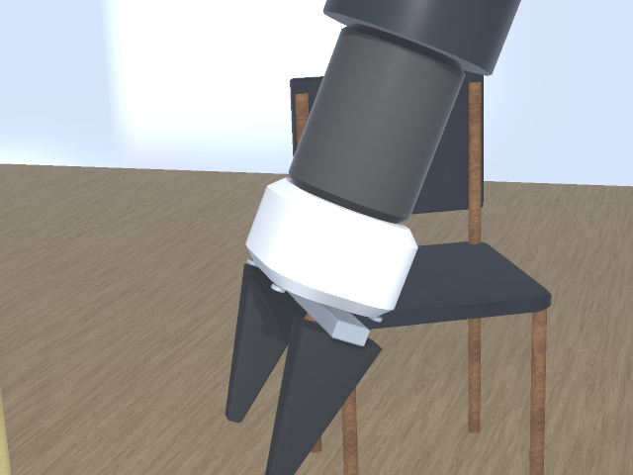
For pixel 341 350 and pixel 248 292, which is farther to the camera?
pixel 248 292

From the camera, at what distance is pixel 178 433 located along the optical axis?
8.614ft

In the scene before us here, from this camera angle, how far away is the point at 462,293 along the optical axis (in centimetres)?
212.2

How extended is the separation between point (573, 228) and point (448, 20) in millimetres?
4028

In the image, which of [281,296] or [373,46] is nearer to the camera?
[373,46]

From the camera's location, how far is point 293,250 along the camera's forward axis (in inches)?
14.14

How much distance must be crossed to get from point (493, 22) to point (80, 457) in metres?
2.32

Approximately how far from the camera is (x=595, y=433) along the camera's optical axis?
2.54 m

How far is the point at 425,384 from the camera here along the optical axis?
285.5 cm

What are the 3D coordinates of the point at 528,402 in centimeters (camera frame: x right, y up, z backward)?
(52.7, -40.9, -272.5)

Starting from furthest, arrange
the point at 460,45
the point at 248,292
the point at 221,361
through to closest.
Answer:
1. the point at 221,361
2. the point at 248,292
3. the point at 460,45

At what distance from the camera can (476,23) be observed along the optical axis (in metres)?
0.35

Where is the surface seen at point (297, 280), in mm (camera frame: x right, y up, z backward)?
(-6, -14, -358)

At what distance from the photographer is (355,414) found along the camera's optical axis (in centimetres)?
207.9

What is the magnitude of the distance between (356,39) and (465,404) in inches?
96.00

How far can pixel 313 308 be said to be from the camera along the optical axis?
36.9cm

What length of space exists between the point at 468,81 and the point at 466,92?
0.02 m

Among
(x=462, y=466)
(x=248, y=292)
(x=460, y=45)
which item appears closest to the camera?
(x=460, y=45)

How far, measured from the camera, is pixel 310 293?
0.36 meters

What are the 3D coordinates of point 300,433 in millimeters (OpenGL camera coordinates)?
(-5, -65, -362)

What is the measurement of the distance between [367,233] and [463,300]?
5.735 ft

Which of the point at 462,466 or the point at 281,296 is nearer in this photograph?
the point at 281,296

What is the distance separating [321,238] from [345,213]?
0.01m
